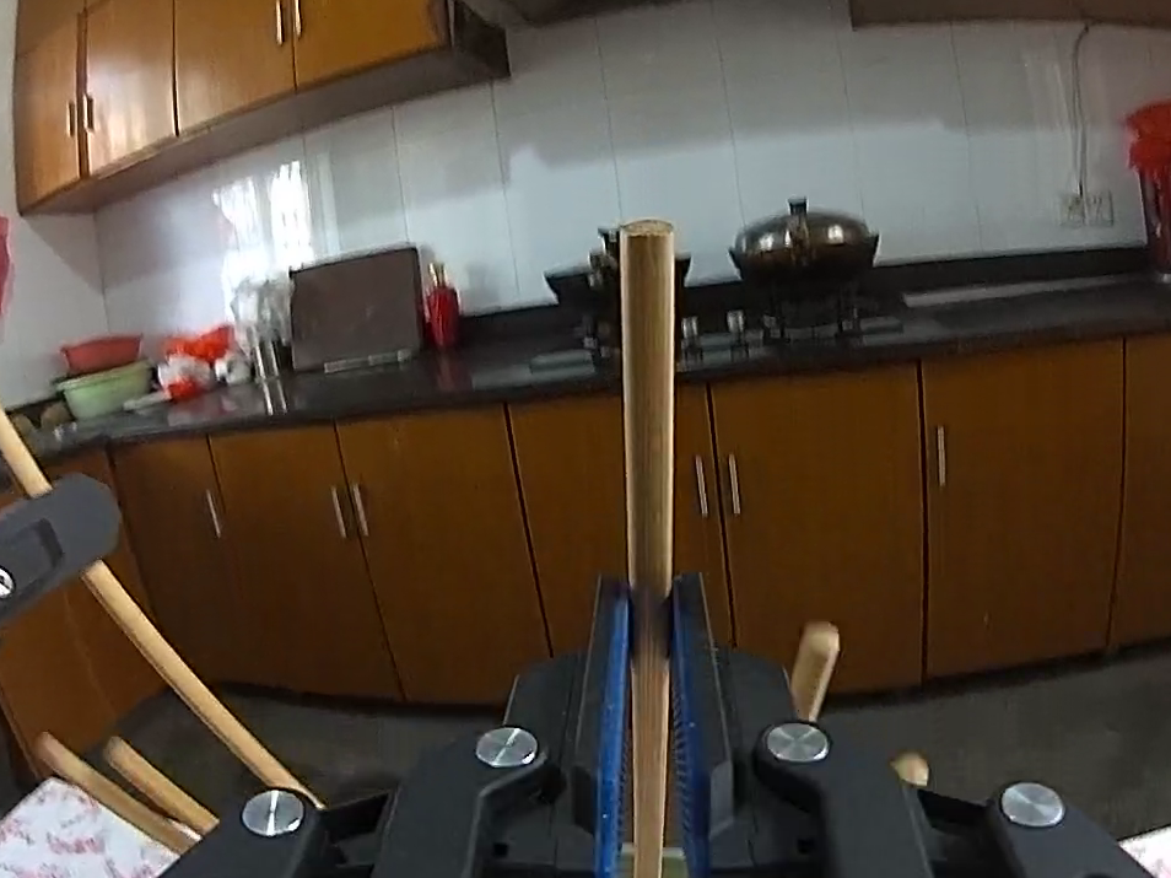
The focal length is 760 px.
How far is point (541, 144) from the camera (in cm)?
176.5
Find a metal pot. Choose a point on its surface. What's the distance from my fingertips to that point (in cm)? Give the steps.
Where the fingertips would meet: at (656, 616), depth: about 12.9 cm
Metal pot: at (798, 243), depth: about 137.0 cm
Forward = object depth - fingertip depth = 137.0 - 12.9 = 124.1 cm
Right of the fingertips: about 27.4 cm
Down from the fingertips: about -34.0 cm
Total distance = sqrt(forward^2 + right^2 + down^2) = sqrt(124.1^2 + 27.4^2 + (-34.0)^2) = 131.6 cm
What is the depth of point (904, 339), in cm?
121.9
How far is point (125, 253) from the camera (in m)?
2.023
